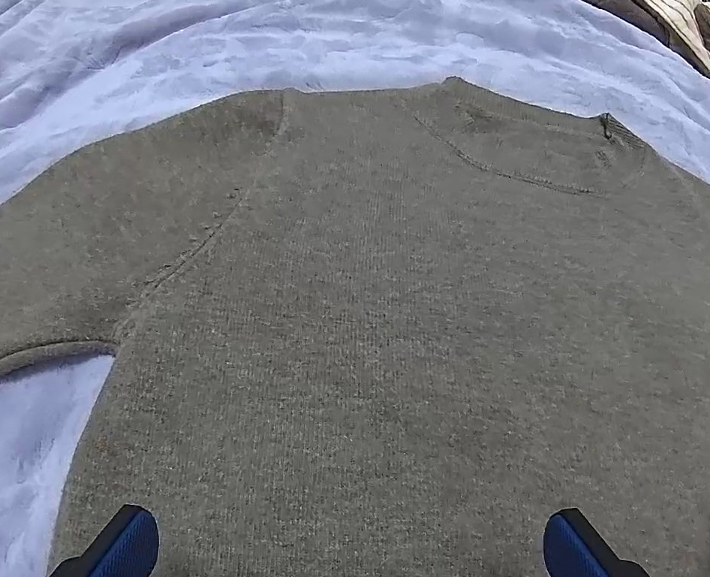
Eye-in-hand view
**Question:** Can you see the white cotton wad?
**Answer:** nope

**Question:** Please tell me the depth of the surface at (422,131) as seen from the camera. A rough figure will do. Use a full sentence.
**Answer:** From the lens, the surface at (422,131) is about 28 centimetres away.

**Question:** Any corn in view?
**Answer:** nope

**Question:** Point to the olive-brown knit sweater.
**Answer:** (382,352)

**Question:** Estimate the true distance between the surface at (543,203) and the surface at (330,41). A rough figure will do. Use a full sentence.
**Answer:** A straight line from the surface at (543,203) to the surface at (330,41) would be 22 centimetres long.

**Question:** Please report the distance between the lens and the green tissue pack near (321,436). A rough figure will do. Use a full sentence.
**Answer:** I can't find the green tissue pack in this picture.

